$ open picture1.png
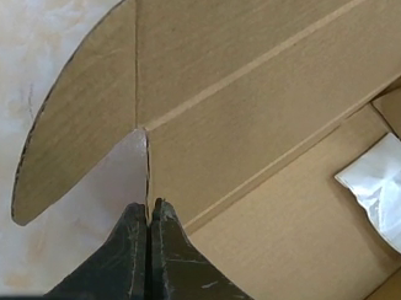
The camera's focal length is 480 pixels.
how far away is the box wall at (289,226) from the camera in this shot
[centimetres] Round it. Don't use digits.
Twenty-seven centimetres
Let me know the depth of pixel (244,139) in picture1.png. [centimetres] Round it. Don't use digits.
Eighteen centimetres
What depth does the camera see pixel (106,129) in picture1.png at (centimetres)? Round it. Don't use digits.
Twelve centimetres
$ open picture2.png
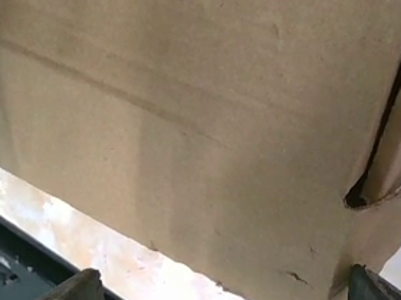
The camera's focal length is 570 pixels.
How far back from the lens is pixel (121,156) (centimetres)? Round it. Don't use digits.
Seventeen centimetres
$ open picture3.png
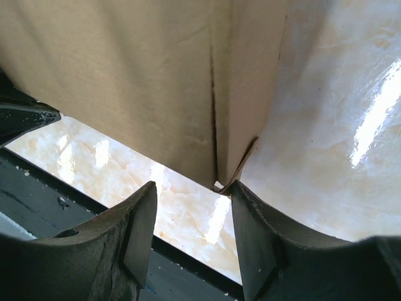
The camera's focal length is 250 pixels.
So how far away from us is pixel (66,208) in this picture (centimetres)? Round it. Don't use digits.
Thirty-one centimetres
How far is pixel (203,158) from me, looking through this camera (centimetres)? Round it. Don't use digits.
Twelve centimetres
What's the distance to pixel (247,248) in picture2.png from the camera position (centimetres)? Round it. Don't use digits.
Fifteen centimetres
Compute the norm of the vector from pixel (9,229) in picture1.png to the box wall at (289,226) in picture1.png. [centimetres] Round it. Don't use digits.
Fifteen centimetres
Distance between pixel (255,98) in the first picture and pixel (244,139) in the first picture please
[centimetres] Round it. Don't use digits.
Two centimetres
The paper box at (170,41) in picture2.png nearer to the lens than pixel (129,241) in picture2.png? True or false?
True
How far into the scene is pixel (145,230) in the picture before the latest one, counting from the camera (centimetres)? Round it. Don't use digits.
Seventeen centimetres
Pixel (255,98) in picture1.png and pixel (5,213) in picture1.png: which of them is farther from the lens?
Pixel (5,213) in picture1.png
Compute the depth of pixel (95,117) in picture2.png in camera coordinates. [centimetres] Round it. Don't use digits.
Seventeen centimetres
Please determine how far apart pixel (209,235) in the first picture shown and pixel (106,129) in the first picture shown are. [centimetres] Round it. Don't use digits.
Fifteen centimetres
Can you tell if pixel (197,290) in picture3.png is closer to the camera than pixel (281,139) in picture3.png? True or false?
False
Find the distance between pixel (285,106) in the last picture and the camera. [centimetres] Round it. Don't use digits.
Fifteen centimetres
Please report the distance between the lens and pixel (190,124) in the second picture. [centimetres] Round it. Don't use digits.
Fifteen centimetres
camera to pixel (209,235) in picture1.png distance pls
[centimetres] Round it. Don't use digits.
Twenty-six centimetres
